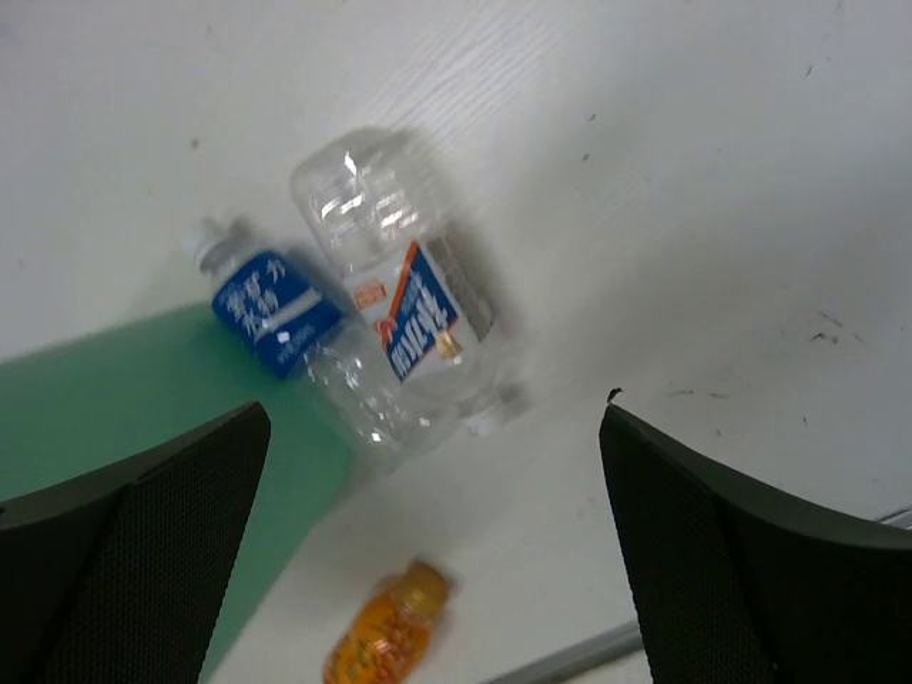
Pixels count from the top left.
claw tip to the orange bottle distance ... 14 inches
